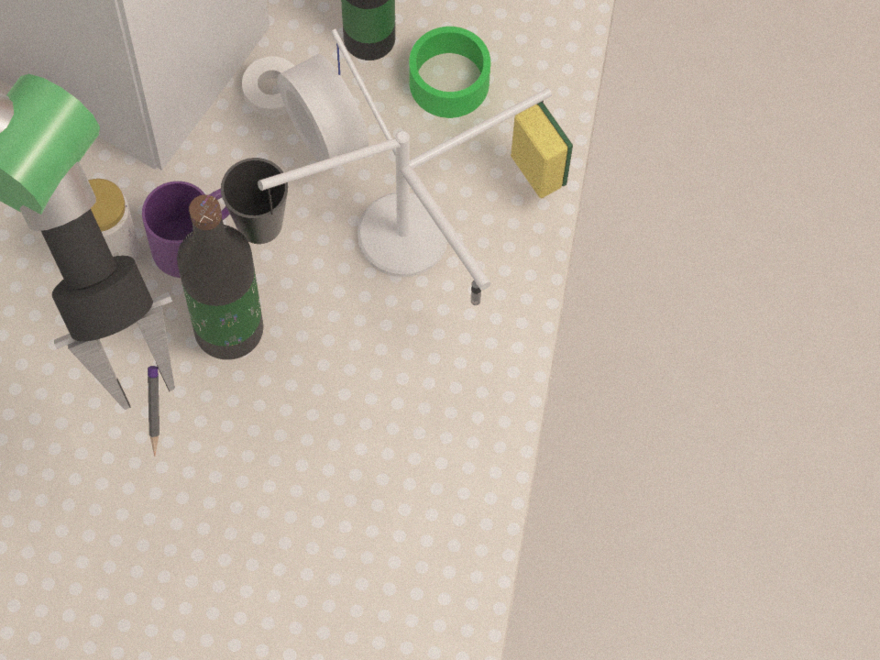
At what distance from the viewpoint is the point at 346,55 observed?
89.92 inches

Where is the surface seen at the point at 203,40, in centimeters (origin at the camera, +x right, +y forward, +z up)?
(-25.5, 239.7, 31.2)

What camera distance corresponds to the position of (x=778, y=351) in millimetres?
3288

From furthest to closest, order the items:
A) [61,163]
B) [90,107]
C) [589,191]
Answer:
[589,191] → [90,107] → [61,163]

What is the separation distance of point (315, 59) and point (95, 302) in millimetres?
481

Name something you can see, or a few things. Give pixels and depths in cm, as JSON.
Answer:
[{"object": "bottle", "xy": [219, 283], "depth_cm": 222.5}]

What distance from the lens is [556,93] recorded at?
2532 mm

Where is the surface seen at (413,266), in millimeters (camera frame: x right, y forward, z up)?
(-29, 2433, 70)

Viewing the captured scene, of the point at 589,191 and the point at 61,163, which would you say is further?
the point at 589,191

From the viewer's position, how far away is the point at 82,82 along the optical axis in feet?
7.842

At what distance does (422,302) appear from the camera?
2.432m

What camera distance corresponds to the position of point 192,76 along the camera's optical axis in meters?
2.423

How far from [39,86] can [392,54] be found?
25.84 inches

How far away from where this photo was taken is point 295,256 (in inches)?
96.52

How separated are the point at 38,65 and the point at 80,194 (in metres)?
0.467

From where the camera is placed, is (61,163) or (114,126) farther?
(114,126)

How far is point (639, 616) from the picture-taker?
3.132 m

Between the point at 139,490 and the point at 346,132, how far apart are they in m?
0.438
